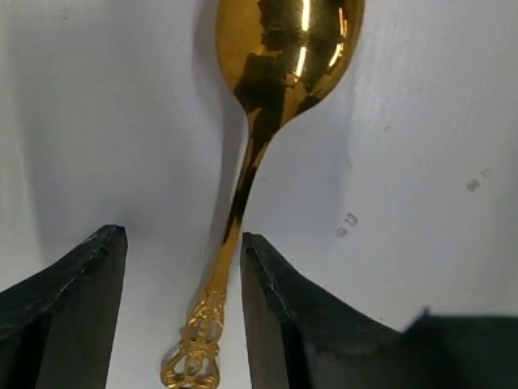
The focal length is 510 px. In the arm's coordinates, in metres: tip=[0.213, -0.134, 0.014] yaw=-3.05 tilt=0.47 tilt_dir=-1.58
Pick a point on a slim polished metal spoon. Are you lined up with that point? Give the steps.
Slim polished metal spoon: at (289, 22)
Where the gripper would land: (180, 229)
Error right in the image ≈ 0.026 m
Error up in the image ≈ 0.062 m
Image right, in the arm's axes = (cos(yaw), sin(yaw)) = (cos(-3.05), sin(-3.05)) = (-0.996, -0.091)
Image up, in the arm's axes = (-sin(yaw), cos(yaw)) = (0.091, -0.996)
Move = error right × image right + error up × image up = 0.026 × (-0.996, -0.091) + 0.062 × (0.091, -0.996) = (-0.020, -0.064) m
New position = tip + move = (0.213, -0.134) + (-0.020, -0.064) = (0.193, -0.198) m
Length of the move = √((-0.020)² + (-0.064)²) = 0.067 m
Lined up (within 0.02 m)? 0.067 ≥ 0.02, so no
